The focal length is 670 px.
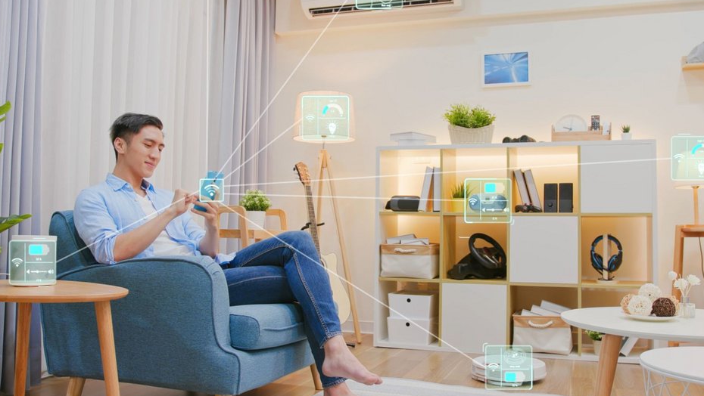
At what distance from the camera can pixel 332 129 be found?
4.03 metres

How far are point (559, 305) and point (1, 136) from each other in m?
2.87

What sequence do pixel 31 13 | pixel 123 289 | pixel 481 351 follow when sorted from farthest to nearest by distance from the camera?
pixel 481 351, pixel 31 13, pixel 123 289

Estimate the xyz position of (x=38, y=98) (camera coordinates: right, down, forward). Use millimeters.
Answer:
(-1243, -394, 2640)

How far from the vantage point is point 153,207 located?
2421mm

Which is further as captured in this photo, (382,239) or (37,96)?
(382,239)

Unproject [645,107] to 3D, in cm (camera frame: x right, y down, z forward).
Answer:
(170, -52, 389)

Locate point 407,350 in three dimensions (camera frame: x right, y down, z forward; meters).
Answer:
(0.31, 0.84, 3.72)

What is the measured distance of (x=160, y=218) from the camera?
209cm

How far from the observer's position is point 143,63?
336 cm

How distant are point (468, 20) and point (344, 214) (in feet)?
4.83

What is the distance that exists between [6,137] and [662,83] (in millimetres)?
3405

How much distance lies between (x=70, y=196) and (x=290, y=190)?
1.80 meters

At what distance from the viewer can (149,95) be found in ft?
11.2

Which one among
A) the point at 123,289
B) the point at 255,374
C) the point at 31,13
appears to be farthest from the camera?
the point at 31,13

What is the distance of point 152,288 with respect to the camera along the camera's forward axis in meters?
2.02

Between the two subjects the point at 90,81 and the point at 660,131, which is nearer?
the point at 90,81

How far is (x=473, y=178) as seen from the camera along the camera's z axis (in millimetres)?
3981

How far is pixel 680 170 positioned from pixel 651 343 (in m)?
0.96

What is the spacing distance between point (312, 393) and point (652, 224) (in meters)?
2.00

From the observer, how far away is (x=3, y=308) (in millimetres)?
2491

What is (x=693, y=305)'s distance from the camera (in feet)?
7.07

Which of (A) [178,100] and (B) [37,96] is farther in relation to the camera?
(A) [178,100]
